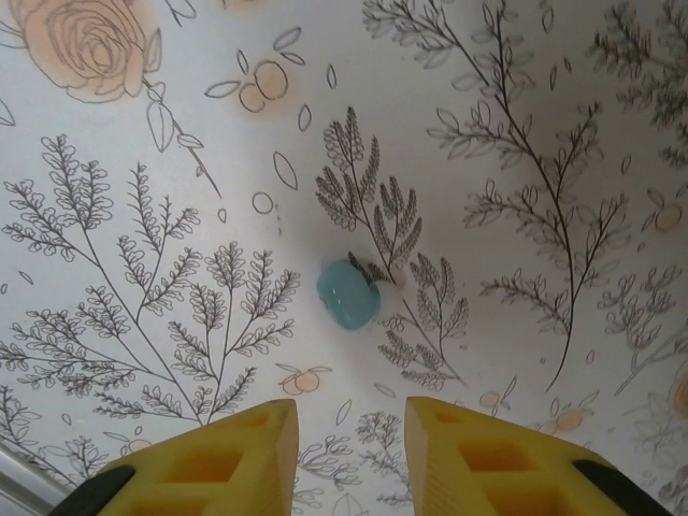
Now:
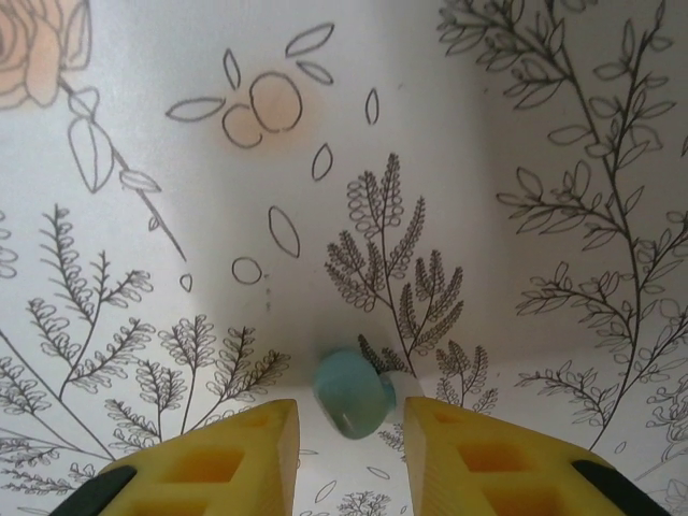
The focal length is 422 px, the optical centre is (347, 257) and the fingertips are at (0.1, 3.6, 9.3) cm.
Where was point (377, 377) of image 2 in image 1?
[367, 286]
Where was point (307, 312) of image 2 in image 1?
[308, 234]
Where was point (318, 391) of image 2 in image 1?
[325, 301]
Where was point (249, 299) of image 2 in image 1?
[266, 226]
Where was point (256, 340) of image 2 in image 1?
[273, 261]
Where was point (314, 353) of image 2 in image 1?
[317, 268]
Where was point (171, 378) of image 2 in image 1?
[215, 300]
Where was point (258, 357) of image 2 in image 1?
[276, 276]
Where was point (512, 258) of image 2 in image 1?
[449, 179]
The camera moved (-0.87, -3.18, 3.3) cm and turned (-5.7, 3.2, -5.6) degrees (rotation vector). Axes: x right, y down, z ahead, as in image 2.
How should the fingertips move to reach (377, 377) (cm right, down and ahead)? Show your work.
Same point in image 1: (367, 286)
Lens distortion: small
Corrected for the turn = (367, 286) rotated by (5.7, -3.2, 5.6) degrees = (343, 245)
Disparity in y = 245 - 377 = -132 px
Pixels from centre = 245 - 257 = -12 px
Depth = (focal length · move down - pixels from centre · move ahead) / disparity = (422 · (-3.18) - (-12) · 3.3) / (-132) = (-1341.96 - (-39.6)) / (-132) = -1302.36 / (-132) = 9.9 cm
Right of the camera = (x - centre x) · depth / focal length = (377 - 347) · 9.9 / 422 = 0.7 cm
Down from the camera = (y - centre y) · depth / focal length = (377 - 257) · 9.9 / 422 = 2.8 cm
From the fingertips = (right, down, depth) - fingertips = (0.7, 2.8, 9.9) - (0.1, 3.6, 9.3) = (0.6, -0.8, 0.6) cm
Between the fingers? maybe
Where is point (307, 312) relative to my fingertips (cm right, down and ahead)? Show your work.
Same point in image 1: (308, 234)
Lens distortion: small
Corrected for the turn = (308, 234) rotated by (5.7, -3.2, 5.6) degrees = (288, 186)
Disparity in y = 186 - 312 = -126 px
Pixels from centre = 186 - 257 = -71 px
Depth = (focal length · move down - pixels from centre · move ahead) / disparity = (422 · (-3.18) - (-71) · 3.3) / (-126) = (-1341.96 - (-234.3)) / (-126) = -1107.66 / (-126) = 8.8 cm
Right of the camera = (x - centre x) · depth / focal length = (307 - 347) · 8.8 / 422 = -0.8 cm
Down from the camera = (y - centre y) · depth / focal length = (312 - 257) · 8.8 / 422 = 1.1 cm
From the fingertips = (right, down, depth) - fingertips = (-0.8, 1.1, 8.8) - (0.1, 3.6, 9.3) = (-0.9, -2.5, -0.5) cm
Between the fingers? no
